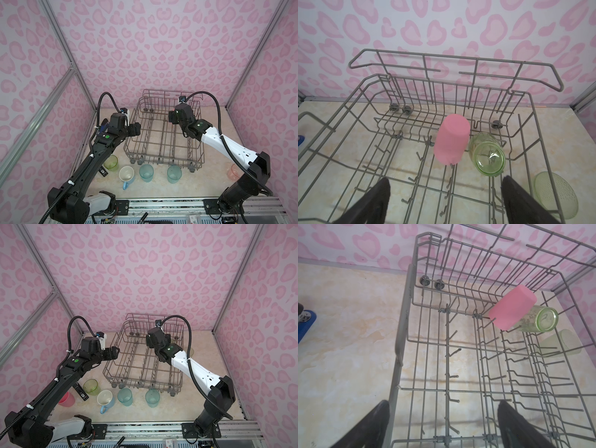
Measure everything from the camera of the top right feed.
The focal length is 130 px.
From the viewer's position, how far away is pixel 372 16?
32.8cm

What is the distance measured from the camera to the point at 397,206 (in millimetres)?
316

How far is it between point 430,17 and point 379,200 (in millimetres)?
378

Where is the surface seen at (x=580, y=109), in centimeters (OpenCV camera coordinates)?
(53.8, -0.7, 51.5)

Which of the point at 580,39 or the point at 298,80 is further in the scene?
the point at 298,80

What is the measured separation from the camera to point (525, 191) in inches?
2.98

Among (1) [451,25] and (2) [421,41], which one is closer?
(1) [451,25]

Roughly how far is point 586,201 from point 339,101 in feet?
2.898

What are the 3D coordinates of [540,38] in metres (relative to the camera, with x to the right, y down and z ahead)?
(0.260, -0.190, 0.354)

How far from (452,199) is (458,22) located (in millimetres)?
432

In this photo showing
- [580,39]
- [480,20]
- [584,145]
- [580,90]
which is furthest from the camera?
[580,90]

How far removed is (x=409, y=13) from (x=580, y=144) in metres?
0.637

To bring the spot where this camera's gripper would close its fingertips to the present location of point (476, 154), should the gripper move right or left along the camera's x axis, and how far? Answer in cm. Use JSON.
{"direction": "right", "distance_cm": 6.3}

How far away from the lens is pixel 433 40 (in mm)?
370

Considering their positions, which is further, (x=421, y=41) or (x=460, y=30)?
(x=421, y=41)

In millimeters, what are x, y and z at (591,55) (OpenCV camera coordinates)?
(429, -158, 382)

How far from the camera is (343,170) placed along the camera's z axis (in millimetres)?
364

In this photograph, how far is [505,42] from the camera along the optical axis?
0.365m

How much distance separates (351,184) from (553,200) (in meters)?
0.491

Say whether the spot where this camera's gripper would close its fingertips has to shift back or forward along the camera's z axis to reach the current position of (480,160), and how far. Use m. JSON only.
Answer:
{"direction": "forward", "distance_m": 0.166}

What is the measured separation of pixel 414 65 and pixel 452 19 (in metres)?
0.180

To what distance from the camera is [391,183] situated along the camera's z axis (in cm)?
34.6

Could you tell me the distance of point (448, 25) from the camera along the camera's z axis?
0.340m

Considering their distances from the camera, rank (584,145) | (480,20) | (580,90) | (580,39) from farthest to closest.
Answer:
(580,90)
(584,145)
(580,39)
(480,20)

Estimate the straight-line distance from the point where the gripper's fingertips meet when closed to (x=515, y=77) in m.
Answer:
0.268

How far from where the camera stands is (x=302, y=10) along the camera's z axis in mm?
321

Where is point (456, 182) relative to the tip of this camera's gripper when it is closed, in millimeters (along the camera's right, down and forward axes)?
(28, 134, 255)
